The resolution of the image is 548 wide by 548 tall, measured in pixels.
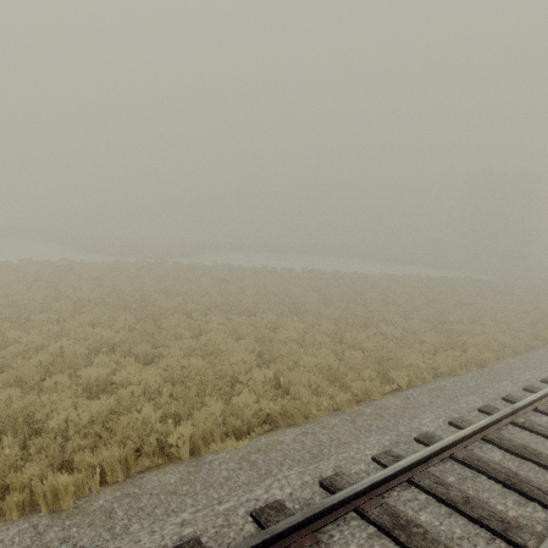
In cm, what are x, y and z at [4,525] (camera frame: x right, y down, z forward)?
(-293, 273, 396)

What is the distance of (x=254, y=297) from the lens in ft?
61.4

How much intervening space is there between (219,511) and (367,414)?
3.94m

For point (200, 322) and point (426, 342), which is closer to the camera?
point (200, 322)

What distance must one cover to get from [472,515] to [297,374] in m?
4.83

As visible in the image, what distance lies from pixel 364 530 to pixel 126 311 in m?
11.4

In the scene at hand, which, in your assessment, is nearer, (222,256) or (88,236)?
(222,256)

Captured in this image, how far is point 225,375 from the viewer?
913cm

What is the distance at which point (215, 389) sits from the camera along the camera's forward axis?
8115mm

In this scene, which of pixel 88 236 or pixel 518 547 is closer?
pixel 518 547

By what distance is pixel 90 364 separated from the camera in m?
9.42

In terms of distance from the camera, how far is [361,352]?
12.0 meters

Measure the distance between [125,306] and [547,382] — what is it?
514 inches

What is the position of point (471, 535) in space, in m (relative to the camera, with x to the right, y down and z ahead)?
(2.12, 2.85, 4.52)

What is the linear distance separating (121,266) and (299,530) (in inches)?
949

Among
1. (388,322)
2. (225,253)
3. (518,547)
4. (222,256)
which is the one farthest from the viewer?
(225,253)

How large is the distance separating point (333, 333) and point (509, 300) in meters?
17.5

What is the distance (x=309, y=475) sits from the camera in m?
5.17

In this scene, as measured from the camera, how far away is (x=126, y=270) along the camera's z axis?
2374 centimetres

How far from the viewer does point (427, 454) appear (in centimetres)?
562

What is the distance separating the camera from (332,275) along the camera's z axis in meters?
31.4

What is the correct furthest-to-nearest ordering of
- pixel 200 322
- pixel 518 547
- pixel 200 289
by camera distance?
pixel 200 289
pixel 200 322
pixel 518 547
